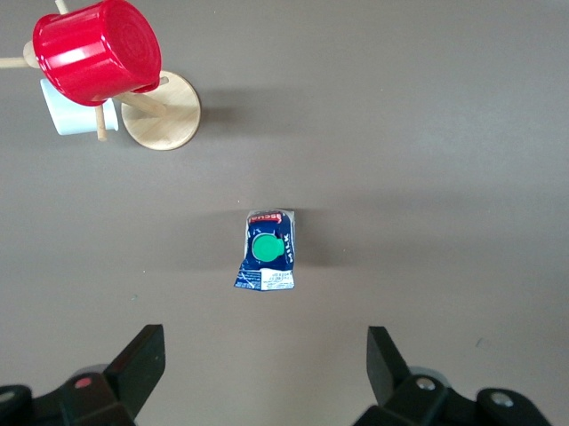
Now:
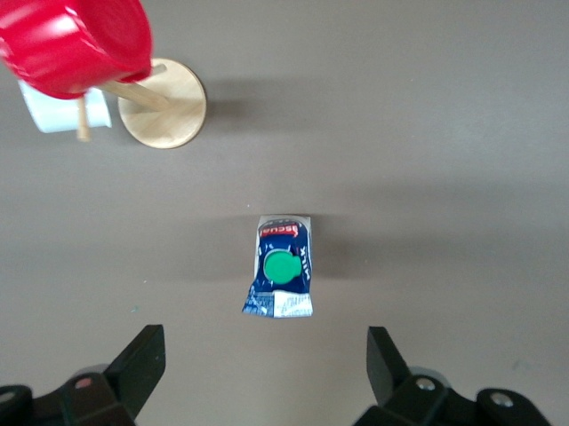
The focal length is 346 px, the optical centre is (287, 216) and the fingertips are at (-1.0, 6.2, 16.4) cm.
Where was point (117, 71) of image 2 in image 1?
[133, 84]
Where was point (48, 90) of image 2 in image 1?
[75, 98]
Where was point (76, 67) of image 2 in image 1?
[100, 81]
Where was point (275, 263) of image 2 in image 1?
[261, 244]
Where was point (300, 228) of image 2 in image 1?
[283, 216]
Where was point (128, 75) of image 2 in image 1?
[140, 87]
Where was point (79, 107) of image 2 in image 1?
[97, 113]
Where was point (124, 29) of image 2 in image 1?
[140, 51]
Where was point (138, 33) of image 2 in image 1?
[151, 53]
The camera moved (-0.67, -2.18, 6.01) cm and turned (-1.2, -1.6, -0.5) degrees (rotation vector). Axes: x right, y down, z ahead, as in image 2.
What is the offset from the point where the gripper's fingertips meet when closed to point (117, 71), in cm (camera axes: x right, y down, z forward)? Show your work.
Match in image 1: (133, 84)
Lens distortion: small
With the camera's turn undone = (133, 84) rotated by (1.2, 1.6, 0.5) degrees = (144, 76)
Shift in x = 144 - 117 = 27 px
Pixels from centre = 144 - 287 = -143 px
Depth = (focal length · move right - pixels from centre · move ahead) / shift = (346 · (-0.67) - (-143) · 6.01) / 27 = (-231.82 - (-859.43)) / 27 = 627.61 / 27 = 23.2 cm
Right of the camera ≈ -11.5 cm
Down from the camera ≈ -9.9 cm
Offset = (right, down, depth) - fingertips = (-11.5, -9.9, 23.2) - (-1.0, 6.2, 16.4) = (-10.5, -16.1, 6.8) cm
If I closed now, would that point be between the fingertips? no
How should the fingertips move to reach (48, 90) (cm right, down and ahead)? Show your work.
Match in image 1: (75, 98)
Lens distortion: small
With the camera's turn undone = (75, 98) rotated by (1.2, 1.6, 0.5) degrees = (88, 90)
Shift in x = 88 - 48 = 40 px
Pixels from centre = 88 - 287 = -199 px
Depth = (focal length · move right - pixels from centre · move ahead) / shift = (346 · (-0.67) - (-199) · 6.01) / 40 = (-231.82 - (-1195.99)) / 40 = 964.17 / 40 = 24.1 cm
Right of the camera ≈ -16.8 cm
Down from the camera ≈ -9.0 cm
Offset = (right, down, depth) - fingertips = (-16.8, -9.0, 24.1) - (-1.0, 6.2, 16.4) = (-15.8, -15.2, 7.7) cm
If I closed now, would that point be between the fingertips? no
